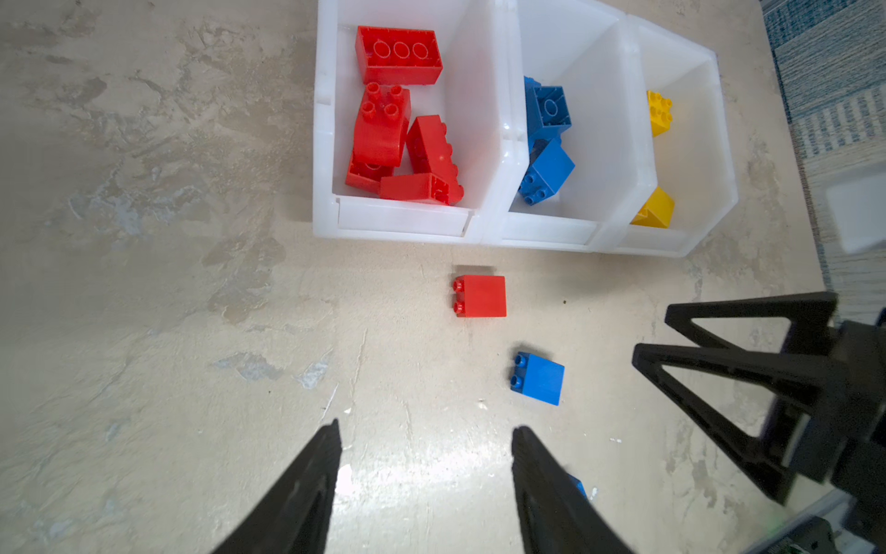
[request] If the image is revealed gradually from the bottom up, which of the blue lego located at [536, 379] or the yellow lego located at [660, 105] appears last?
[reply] the yellow lego
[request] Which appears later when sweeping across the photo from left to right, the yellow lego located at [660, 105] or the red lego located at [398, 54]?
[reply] the yellow lego
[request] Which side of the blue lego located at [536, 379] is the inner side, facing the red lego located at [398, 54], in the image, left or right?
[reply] left
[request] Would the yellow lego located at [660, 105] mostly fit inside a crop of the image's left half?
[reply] no
